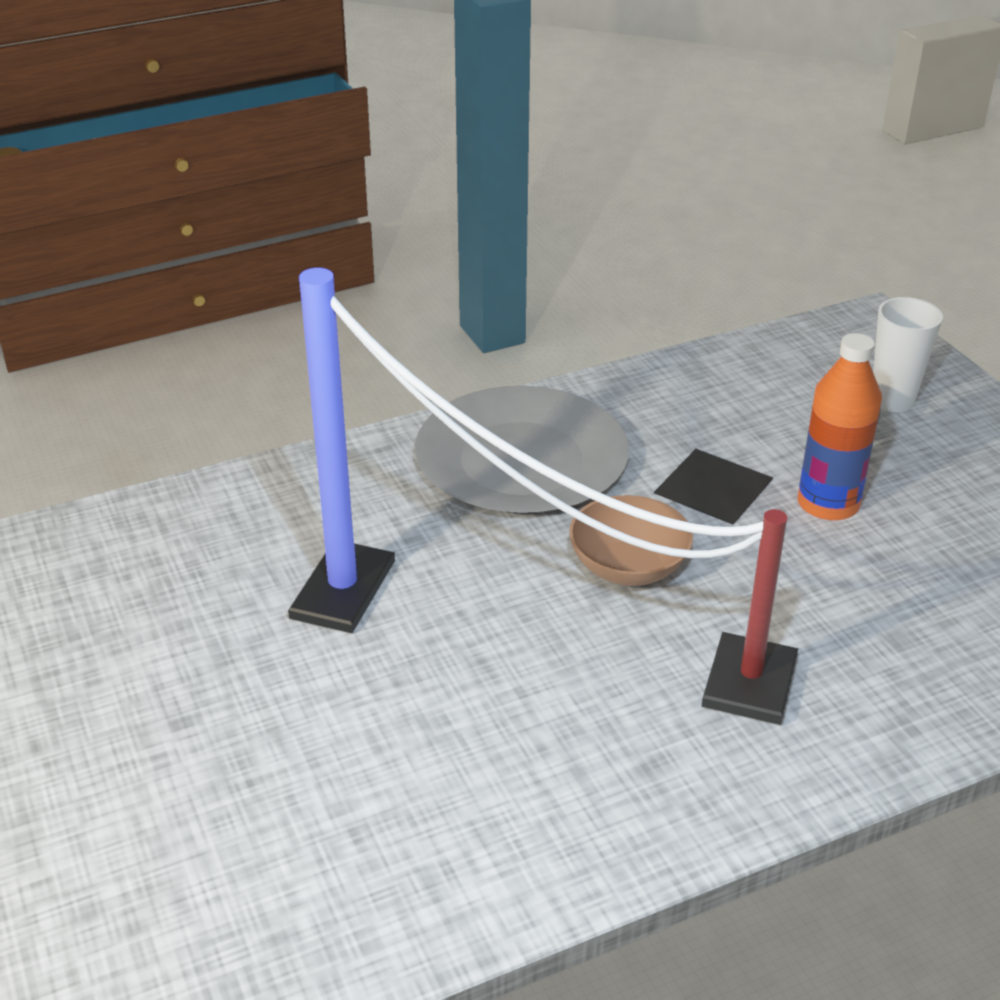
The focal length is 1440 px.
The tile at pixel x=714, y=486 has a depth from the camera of 149 cm.
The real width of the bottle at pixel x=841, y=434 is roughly 6 cm.
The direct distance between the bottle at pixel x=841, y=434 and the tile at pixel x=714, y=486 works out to 16 cm.
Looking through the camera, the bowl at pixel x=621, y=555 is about 140 cm away.
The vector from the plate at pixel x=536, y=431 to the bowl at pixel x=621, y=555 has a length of 22 cm.
